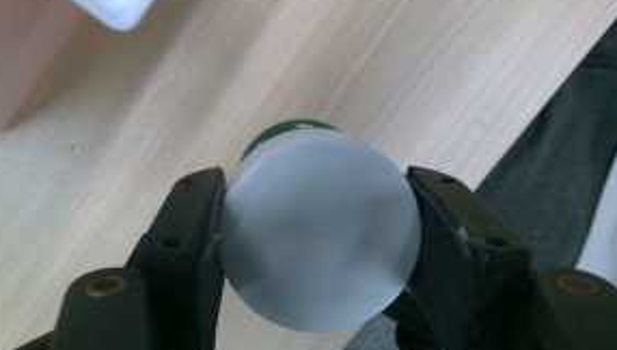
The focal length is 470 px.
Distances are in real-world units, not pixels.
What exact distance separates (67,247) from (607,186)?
31.3 centimetres

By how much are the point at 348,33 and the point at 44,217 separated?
0.15m

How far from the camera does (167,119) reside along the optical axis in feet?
0.64

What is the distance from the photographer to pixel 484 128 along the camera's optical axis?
0.23m

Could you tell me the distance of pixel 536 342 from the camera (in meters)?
0.07

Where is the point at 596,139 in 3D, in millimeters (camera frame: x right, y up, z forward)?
(183, 23, 313)

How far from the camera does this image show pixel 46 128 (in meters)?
0.19

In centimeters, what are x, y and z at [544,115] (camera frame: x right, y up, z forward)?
(14.9, 3.8, 30.9)

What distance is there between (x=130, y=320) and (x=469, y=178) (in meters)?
0.20

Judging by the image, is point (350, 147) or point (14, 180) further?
point (14, 180)

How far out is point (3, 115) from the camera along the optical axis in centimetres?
16.6

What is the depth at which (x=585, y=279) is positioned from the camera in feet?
0.24

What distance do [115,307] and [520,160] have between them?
0.29m

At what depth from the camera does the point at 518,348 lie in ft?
0.25

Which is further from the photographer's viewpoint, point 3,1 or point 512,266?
point 3,1

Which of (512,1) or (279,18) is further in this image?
(512,1)

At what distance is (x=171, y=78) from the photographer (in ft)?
0.63

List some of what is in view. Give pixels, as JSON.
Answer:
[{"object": "green band", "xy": [283, 128]}]
